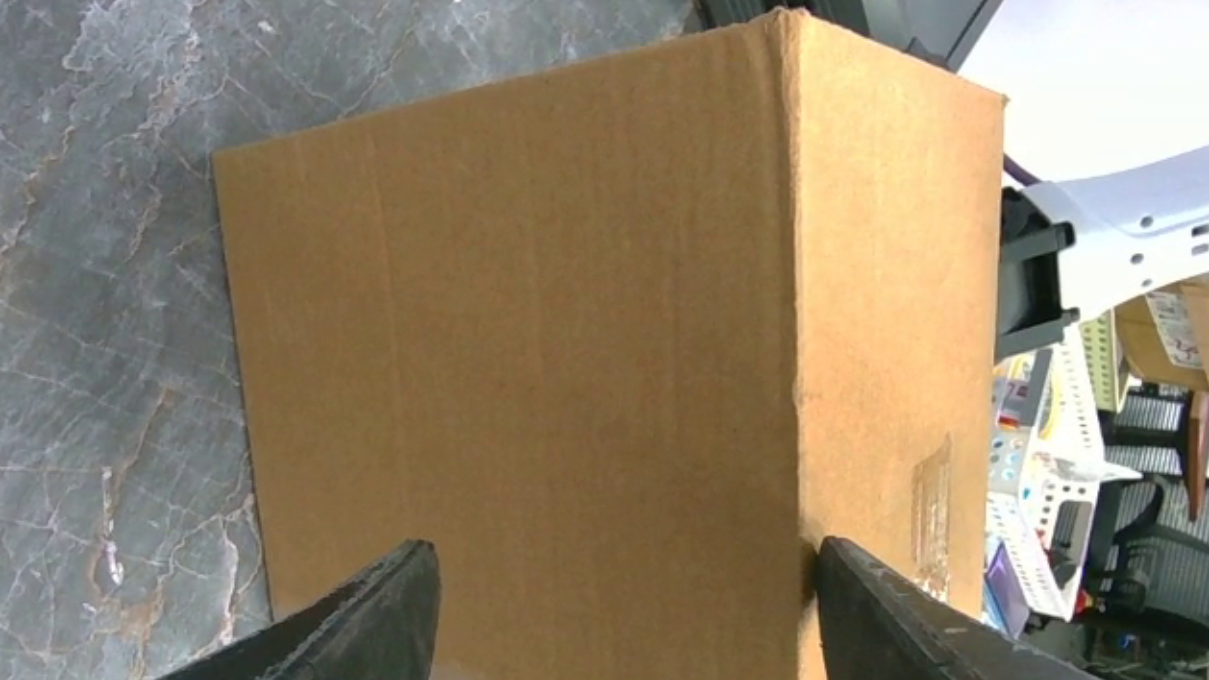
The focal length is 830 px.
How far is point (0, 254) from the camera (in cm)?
20.7
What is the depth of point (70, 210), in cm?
21.7
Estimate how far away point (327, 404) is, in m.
0.22
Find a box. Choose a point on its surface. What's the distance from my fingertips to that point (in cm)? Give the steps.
Where the fingertips would meet: pixel (623, 552), depth ≈ 14.9 cm
Box: pixel (612, 273), depth ≈ 15.5 cm
Forward = object depth − fingertip depth = 15.5 − 14.9 = 0.6 cm
Right of the fingertips ≈ -0.2 cm
Down from the fingertips ≈ -5.1 cm
Straight-line distance = √(forward² + right² + down²) = √(0.6² + (-0.2)² + (-5.1)²) = 5.1 cm
